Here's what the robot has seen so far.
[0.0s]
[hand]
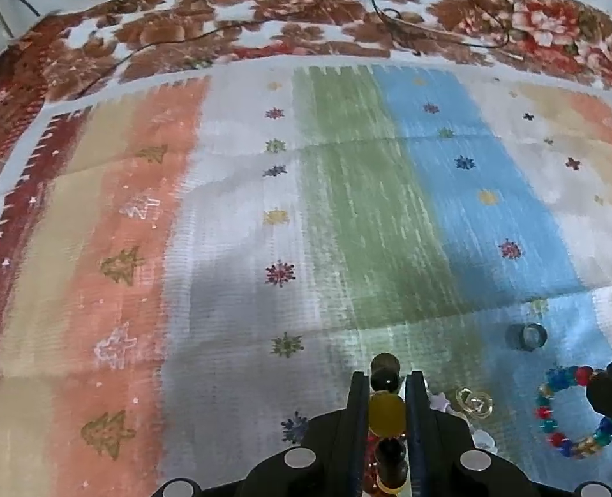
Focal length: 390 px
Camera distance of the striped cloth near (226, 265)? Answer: 29.9 centimetres
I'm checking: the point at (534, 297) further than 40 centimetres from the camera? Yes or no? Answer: no
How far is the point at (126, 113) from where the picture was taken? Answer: 46.4 centimetres
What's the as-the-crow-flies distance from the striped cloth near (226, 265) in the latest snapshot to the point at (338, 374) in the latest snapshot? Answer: 12.0 centimetres
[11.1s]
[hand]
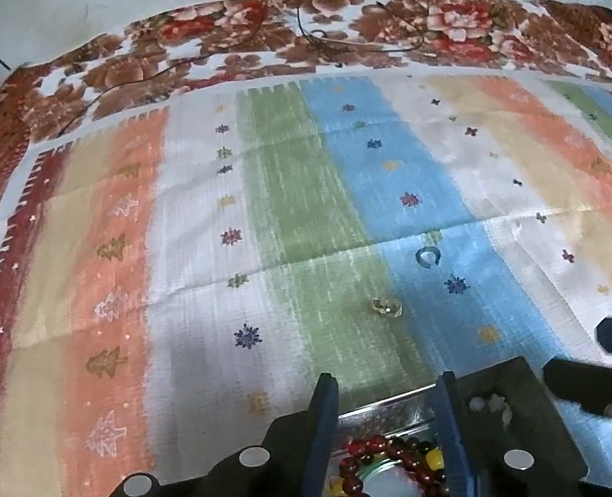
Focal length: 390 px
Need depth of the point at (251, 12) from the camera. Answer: 85.7 centimetres
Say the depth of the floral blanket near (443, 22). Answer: 80.1 centimetres
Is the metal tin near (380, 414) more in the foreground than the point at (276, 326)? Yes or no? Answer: yes
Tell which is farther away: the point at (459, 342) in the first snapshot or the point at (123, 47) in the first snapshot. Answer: the point at (123, 47) in the first snapshot
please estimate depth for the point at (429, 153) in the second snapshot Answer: 46.7 centimetres
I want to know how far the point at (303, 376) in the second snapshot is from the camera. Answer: 28.6 centimetres
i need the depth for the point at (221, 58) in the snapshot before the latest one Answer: 54.5 centimetres
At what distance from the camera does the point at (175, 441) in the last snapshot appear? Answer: 24.8 centimetres
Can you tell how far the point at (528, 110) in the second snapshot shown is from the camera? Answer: 56.5 centimetres
